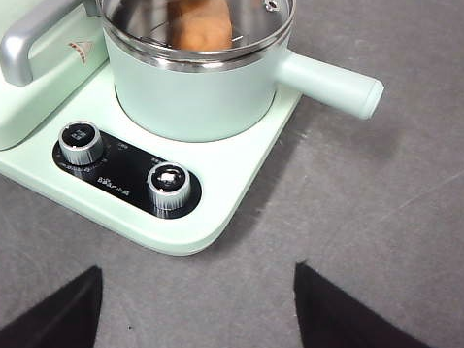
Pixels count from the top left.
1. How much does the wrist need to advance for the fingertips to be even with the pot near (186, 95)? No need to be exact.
230 mm more.
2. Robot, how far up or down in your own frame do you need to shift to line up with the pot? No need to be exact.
Roughly 7 mm up.
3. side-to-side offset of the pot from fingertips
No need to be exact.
8 mm left, approximately.
